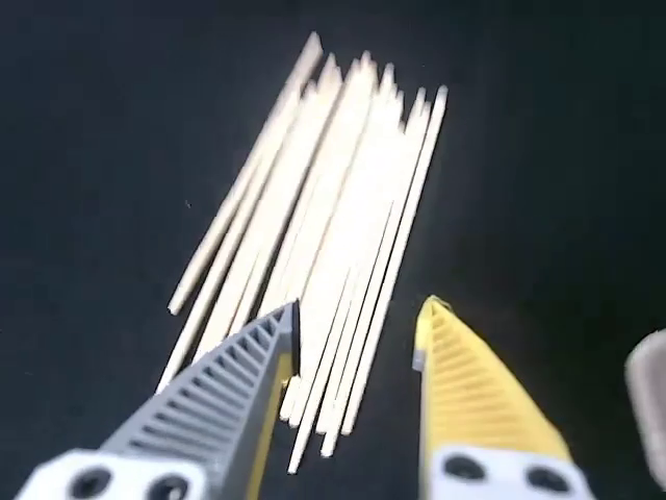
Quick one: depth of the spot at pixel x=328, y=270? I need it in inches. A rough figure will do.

10 inches

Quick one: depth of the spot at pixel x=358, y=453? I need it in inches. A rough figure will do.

9 inches

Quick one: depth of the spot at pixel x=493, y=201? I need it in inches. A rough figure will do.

10 inches

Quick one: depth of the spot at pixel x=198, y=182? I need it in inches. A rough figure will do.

11 inches

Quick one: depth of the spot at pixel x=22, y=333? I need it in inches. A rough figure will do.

11 inches

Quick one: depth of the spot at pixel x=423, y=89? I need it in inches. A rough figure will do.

11 inches

